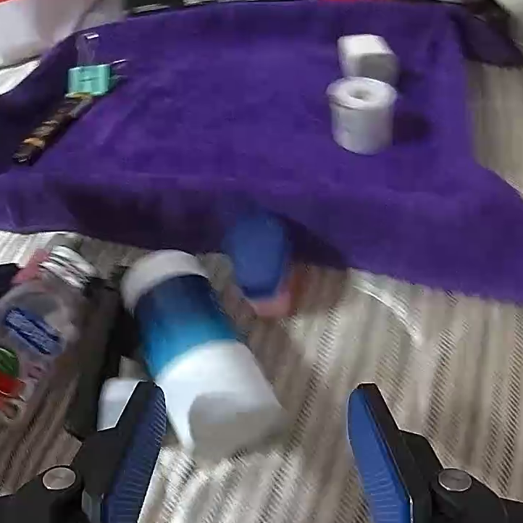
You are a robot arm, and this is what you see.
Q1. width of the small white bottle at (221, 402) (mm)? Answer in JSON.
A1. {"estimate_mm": 33}

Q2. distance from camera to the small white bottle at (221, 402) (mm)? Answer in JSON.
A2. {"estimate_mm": 132}

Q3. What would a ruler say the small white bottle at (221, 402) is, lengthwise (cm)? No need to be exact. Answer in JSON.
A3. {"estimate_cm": 8}

